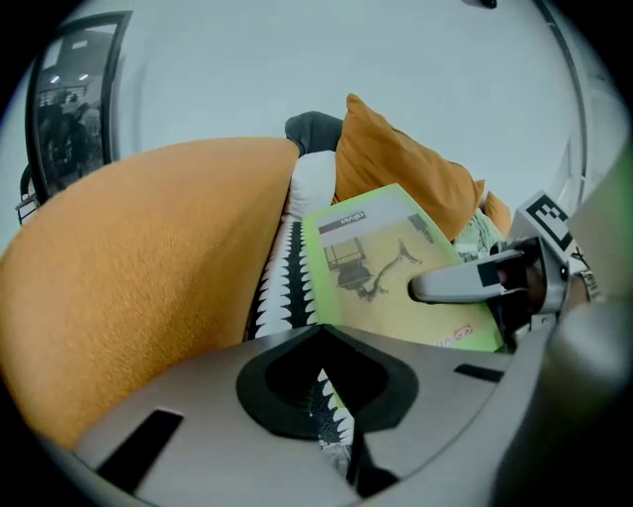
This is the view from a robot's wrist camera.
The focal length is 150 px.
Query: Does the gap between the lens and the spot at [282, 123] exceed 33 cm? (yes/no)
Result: Yes
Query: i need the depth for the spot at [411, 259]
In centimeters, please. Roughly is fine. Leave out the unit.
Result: 14
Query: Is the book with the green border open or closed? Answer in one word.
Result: Closed
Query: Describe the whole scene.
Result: A wrist or gripper camera looks toward a group of cushions, including orange, white and patterned ones, in front of a pale wall. A green-bordered book with a drawing on its cover is near a grey gripper on the right. A dark-framed picture or mirror hangs at the upper left.
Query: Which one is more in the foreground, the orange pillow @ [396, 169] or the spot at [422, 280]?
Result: spot at [422, 280]
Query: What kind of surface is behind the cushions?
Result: A plain, pale wall
